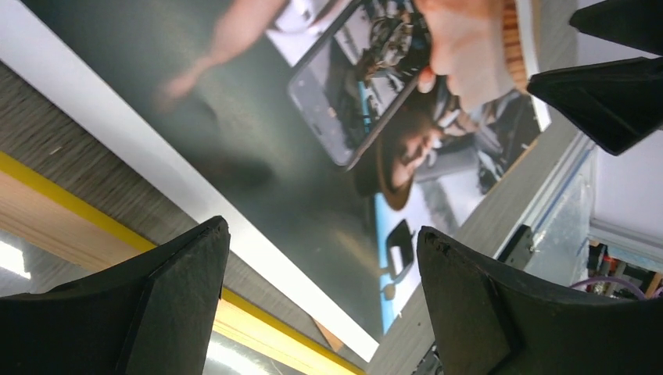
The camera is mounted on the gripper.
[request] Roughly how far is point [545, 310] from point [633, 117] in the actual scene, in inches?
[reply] It's about 9.4 in.
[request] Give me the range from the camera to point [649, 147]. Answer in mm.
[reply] 471 mm from the camera.
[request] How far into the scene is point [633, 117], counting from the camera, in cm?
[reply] Somewhere near 22.1 cm.
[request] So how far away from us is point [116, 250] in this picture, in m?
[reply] Looks like 0.144 m.
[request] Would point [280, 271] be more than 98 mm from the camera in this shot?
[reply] yes
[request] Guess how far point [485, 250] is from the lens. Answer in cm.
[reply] The depth is 38.3 cm.
